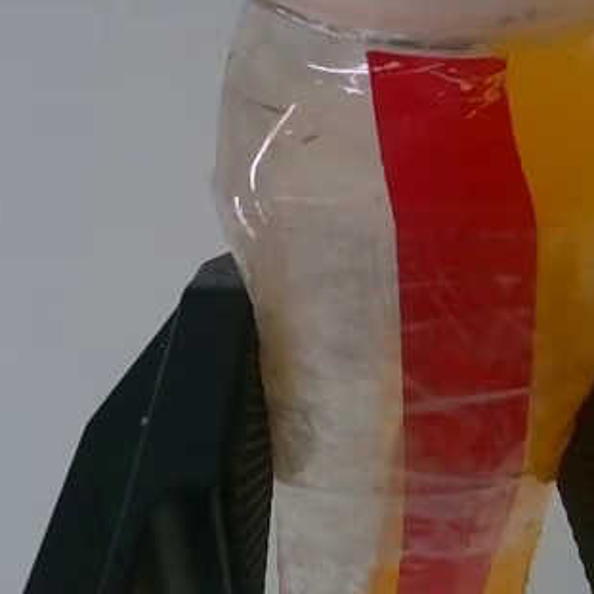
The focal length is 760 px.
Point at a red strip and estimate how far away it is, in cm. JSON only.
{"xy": [459, 191], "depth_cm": 6.0}
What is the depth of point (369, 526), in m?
0.082
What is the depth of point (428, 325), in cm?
6.3
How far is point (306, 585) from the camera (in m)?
0.096
